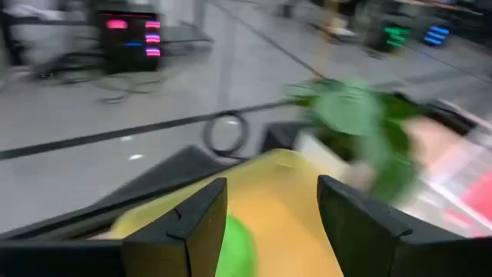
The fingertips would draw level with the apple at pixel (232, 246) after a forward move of 3.7 centimetres.
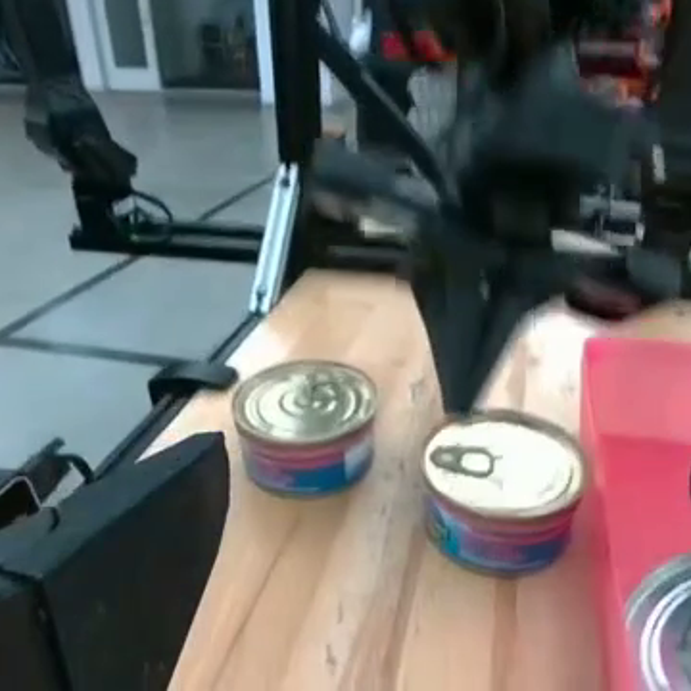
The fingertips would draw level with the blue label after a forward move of 14.8 centimetres.
